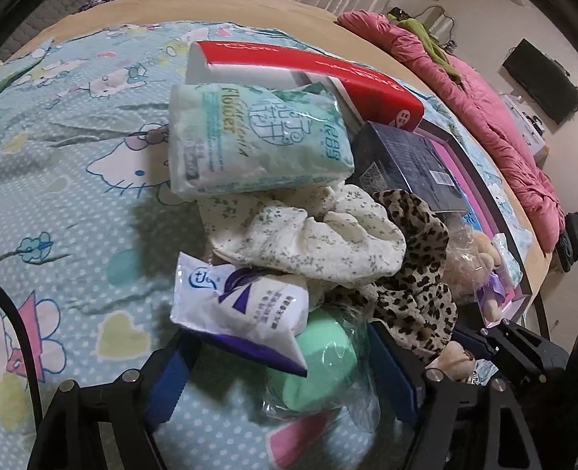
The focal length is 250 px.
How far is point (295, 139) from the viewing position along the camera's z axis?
0.291 feet

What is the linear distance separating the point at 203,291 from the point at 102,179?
0.389 ft

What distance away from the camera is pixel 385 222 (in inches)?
4.48

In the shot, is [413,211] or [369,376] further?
[413,211]

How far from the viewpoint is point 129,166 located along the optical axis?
139mm

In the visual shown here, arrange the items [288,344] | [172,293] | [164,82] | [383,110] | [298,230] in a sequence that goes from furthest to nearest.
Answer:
[164,82] → [383,110] → [172,293] → [298,230] → [288,344]

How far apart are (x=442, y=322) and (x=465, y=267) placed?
3.8 cm

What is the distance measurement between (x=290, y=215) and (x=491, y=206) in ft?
1.233

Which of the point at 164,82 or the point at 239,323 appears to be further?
the point at 164,82

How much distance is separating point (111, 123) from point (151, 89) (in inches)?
2.58

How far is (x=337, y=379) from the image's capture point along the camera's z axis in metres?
0.088

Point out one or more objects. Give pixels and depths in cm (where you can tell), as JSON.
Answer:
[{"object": "green tissue pack", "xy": [258, 141], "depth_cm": 8.5}, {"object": "floral cloth", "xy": [311, 234], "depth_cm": 8.6}, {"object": "pink quilt", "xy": [488, 109]}, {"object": "leopard-print cloth", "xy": [415, 275], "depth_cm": 12.2}, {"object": "patterned blanket", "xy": [45, 157]}]

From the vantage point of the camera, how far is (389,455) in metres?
0.102

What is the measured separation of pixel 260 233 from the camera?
0.094 meters

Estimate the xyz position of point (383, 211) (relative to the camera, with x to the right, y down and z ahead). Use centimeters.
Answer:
(4.9, -1.3, 12.1)

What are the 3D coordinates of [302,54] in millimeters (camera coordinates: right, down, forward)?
(10, -124, 136)

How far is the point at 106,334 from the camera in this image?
0.287ft

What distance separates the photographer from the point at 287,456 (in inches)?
3.38
